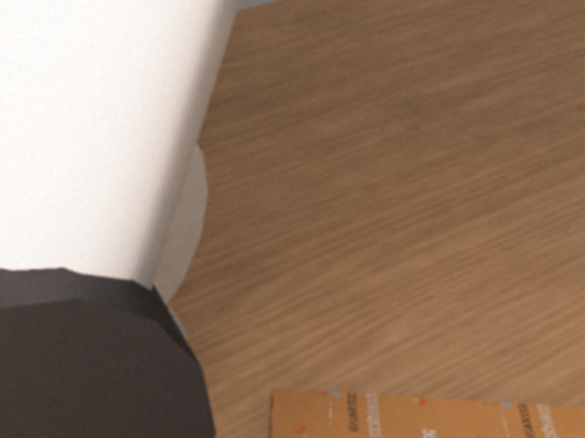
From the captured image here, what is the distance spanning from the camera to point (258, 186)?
0.840 meters

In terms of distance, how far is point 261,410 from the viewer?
641 mm

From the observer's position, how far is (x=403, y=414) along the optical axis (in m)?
0.584

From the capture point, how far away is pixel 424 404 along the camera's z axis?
591 millimetres

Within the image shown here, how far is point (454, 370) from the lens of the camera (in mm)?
681

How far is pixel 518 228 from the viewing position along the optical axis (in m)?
0.814

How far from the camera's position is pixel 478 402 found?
59.5 centimetres

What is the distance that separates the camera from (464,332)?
0.711 meters
